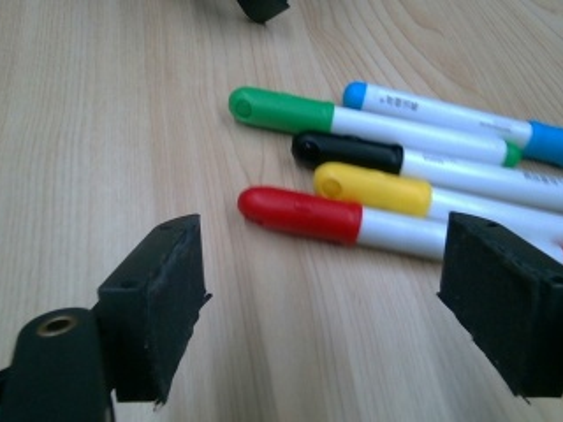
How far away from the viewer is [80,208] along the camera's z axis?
15.3cm

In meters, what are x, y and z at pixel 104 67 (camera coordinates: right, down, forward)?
(-0.087, -0.071, 0.191)

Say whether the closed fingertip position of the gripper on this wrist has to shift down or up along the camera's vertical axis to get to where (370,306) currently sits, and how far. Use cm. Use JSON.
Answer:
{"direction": "down", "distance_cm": 2.9}

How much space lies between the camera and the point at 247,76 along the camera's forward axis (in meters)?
0.197

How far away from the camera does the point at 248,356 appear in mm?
131

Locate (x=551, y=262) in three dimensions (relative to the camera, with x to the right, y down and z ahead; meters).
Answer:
(0.052, 0.010, 0.071)

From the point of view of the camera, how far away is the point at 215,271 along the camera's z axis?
14.4 cm

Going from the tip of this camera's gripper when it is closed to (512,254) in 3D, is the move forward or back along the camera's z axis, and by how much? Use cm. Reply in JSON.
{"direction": "back", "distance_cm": 3.7}

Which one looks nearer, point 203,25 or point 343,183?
point 343,183

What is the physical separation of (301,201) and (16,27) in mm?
180

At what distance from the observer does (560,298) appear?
2.54 inches

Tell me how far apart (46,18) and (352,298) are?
0.213 meters

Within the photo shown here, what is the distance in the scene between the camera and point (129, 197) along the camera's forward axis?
15.6cm

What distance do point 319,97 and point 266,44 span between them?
0.153 feet

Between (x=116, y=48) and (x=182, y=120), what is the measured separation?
0.061 metres

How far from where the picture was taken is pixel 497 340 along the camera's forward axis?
0.254 ft

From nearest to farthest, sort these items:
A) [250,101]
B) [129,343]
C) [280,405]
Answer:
[129,343] → [280,405] → [250,101]

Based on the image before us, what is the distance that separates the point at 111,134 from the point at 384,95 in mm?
126

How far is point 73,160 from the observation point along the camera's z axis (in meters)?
0.163

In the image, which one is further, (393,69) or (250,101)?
(393,69)

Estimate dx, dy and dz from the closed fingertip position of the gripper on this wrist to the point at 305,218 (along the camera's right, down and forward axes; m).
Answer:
(-0.003, -0.004, 0.031)

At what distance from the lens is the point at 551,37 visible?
240 mm

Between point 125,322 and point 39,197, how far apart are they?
0.113 m

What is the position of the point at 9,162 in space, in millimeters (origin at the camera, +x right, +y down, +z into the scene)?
(-112, -20, 160)

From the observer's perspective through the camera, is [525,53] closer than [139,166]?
No

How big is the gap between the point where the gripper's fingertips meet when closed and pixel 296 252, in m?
0.041

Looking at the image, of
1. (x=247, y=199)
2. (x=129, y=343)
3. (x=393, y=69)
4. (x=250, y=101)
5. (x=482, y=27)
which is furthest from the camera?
(x=482, y=27)
